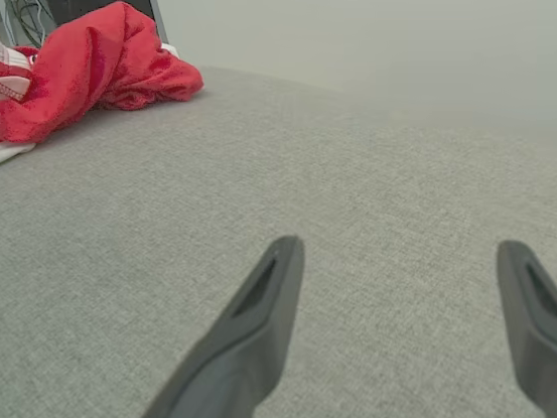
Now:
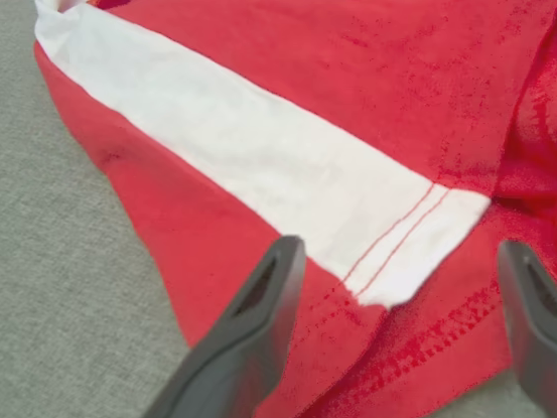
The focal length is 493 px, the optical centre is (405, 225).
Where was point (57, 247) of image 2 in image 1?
out of view
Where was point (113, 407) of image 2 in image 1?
out of view
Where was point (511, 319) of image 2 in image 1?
on the gripper
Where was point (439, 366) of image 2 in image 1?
moved
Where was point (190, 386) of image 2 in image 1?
on the gripper
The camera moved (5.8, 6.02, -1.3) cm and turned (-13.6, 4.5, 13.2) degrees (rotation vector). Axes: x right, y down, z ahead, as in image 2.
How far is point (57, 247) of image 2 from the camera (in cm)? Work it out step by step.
Match in image 1: out of view, so can't triangulate
Depth by eye ≈ 15.6 cm
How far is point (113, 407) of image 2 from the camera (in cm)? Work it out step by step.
Match in image 1: out of view, so can't triangulate
Depth by eye ≈ 12.1 cm
